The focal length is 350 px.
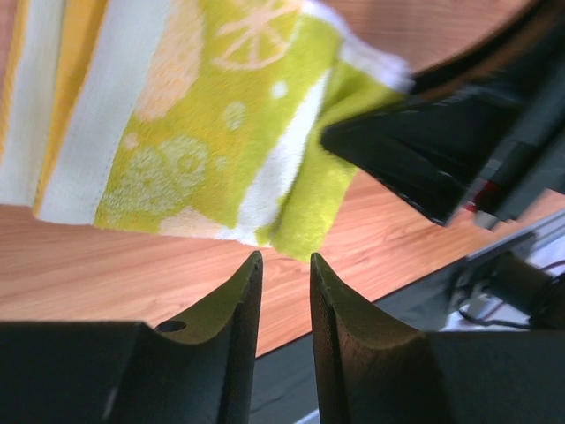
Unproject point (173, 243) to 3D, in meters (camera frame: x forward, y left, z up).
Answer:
(0.190, 0.064, -0.016)

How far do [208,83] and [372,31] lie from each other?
0.110m

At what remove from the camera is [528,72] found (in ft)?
0.391

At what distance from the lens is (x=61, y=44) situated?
0.126 m

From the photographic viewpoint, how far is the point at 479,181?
0.472 ft

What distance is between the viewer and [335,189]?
0.196 metres

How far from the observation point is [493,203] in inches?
6.02

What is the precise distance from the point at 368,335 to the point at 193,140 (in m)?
0.124

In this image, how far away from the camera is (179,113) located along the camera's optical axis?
0.152m

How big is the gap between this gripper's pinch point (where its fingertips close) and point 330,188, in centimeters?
6.3

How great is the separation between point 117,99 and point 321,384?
0.425ft

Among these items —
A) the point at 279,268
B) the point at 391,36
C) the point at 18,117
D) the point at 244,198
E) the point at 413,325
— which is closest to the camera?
the point at 18,117

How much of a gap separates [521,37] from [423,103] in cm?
3.9

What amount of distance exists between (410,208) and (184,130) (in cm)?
21.8

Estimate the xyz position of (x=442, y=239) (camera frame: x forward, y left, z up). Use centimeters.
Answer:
(36.6, -16.5, -2.7)

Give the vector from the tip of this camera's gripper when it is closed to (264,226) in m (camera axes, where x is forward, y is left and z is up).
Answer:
(0.052, 0.013, 0.013)

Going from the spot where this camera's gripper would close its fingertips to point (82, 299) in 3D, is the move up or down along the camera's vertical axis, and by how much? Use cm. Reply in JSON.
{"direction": "down", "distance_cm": 2.3}

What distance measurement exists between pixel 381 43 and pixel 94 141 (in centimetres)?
17.1

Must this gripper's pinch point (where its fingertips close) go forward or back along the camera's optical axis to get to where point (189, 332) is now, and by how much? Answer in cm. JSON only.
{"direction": "back", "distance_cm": 8.1}

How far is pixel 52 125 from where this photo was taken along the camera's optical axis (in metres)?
0.134

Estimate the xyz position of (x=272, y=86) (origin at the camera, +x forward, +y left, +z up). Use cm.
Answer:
(16.7, 0.8, 6.2)

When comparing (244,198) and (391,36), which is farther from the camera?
(391,36)

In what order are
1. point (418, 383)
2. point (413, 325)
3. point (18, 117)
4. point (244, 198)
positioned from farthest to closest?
point (413, 325) > point (244, 198) > point (18, 117) > point (418, 383)

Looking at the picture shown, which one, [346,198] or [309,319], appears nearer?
[346,198]

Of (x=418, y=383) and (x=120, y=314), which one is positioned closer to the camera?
(x=418, y=383)

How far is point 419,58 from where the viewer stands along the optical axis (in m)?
0.234

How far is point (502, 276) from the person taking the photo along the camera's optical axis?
438 mm
